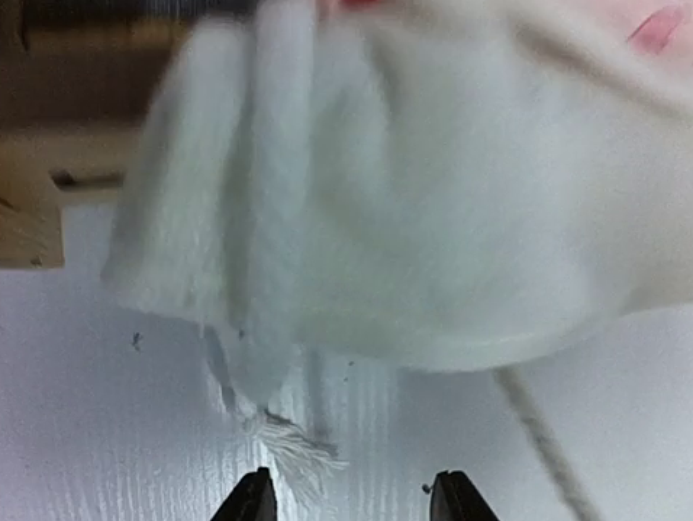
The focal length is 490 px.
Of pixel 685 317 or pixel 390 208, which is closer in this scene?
pixel 390 208

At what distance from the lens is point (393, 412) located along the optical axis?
6.66 inches

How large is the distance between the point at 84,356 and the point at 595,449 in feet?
0.750

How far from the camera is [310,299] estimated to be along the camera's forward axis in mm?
62

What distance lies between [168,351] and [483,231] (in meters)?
0.111

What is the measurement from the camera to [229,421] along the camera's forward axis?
14.6 cm

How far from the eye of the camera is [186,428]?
0.460ft

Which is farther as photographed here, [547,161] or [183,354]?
[183,354]

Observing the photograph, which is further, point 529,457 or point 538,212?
point 529,457

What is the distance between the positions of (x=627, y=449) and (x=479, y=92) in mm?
254

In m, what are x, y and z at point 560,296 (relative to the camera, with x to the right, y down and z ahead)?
(0.031, 0.006, 0.068)

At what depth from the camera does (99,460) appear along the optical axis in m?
0.129

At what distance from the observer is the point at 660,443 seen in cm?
24.3

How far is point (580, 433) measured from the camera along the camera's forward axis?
0.689 ft

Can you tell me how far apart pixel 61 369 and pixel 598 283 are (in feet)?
0.451

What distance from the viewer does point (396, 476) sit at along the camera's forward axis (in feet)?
0.554

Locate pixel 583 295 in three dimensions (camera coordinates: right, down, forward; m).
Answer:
(0.037, 0.006, 0.071)

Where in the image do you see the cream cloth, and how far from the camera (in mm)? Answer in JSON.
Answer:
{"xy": [489, 222], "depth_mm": 58}
